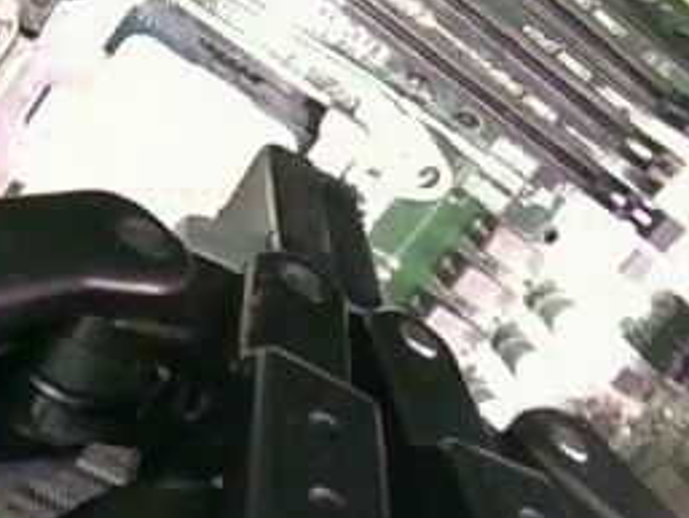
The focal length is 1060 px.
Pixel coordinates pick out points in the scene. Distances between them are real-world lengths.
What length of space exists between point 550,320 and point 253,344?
0.458 ft

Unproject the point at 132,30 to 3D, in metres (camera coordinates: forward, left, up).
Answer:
(0.185, 0.038, 0.040)

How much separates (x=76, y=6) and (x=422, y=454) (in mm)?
112

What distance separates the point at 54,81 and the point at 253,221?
0.197 feet

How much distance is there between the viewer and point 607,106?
0.715 feet

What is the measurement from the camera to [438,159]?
21.7 centimetres

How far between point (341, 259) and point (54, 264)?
0.049m

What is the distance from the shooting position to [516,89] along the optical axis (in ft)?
0.700

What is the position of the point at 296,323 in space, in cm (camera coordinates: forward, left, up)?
(11.6, 0.5, -0.7)

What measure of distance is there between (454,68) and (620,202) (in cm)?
4.5

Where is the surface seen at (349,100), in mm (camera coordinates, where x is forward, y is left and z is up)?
(204, -1, 30)

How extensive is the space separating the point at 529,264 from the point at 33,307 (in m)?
0.152

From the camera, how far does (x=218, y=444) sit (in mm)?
93

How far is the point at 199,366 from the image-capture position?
113 millimetres

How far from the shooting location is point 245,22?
0.630ft

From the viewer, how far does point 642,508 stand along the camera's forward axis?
0.116m

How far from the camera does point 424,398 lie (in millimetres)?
117

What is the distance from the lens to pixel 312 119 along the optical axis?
7.93 inches
